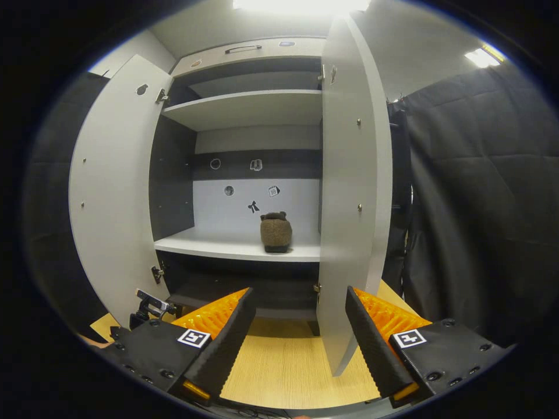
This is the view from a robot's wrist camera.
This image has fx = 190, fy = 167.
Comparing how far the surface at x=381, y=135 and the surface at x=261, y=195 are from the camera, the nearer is the surface at x=381, y=135.
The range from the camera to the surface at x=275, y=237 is 17.4 inches.
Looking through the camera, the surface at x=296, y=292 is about 21.5 inches away.
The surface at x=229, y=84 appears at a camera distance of 21.5 inches.
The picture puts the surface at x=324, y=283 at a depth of 13.9 inches.
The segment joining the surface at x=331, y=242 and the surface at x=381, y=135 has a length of 8.8 inches.
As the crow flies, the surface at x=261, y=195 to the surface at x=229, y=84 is 21.1 inches.
